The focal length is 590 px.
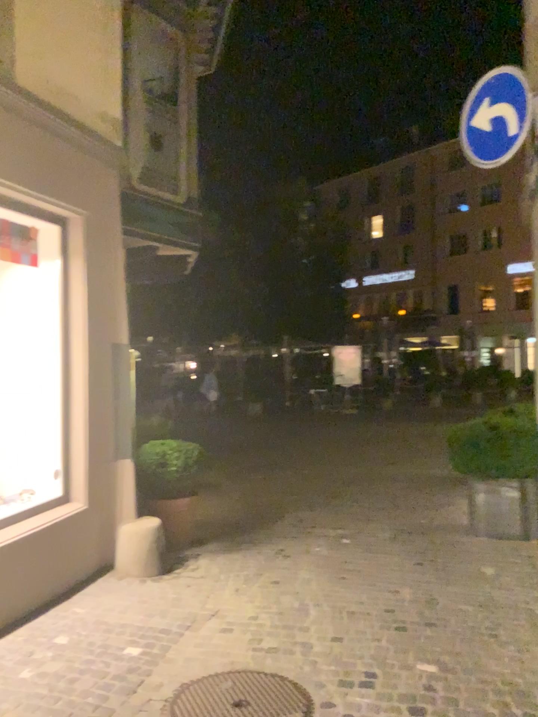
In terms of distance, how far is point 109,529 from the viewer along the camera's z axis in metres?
4.87

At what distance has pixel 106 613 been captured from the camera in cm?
397

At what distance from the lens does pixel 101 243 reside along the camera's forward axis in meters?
4.72

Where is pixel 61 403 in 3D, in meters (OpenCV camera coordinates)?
(-1.64, 0.42, 4.70)

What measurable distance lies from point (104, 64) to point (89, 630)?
4149mm

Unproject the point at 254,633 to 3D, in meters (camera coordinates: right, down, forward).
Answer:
(-0.08, 1.76, 3.69)

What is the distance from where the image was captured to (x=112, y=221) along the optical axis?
15.7 feet

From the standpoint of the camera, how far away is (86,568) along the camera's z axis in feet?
14.9

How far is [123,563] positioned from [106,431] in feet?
3.45

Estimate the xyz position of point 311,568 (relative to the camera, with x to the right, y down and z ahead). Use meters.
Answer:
(0.35, 1.77, 4.79)

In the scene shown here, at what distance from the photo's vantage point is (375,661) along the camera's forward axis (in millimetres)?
3270

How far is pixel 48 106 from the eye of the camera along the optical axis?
4.02 meters

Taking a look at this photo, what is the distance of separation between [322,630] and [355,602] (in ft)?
1.64

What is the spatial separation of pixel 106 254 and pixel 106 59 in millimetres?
1565

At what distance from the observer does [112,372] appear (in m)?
4.93

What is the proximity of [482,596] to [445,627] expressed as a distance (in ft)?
1.91

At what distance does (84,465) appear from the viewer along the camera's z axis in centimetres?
466

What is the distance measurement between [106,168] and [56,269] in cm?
90
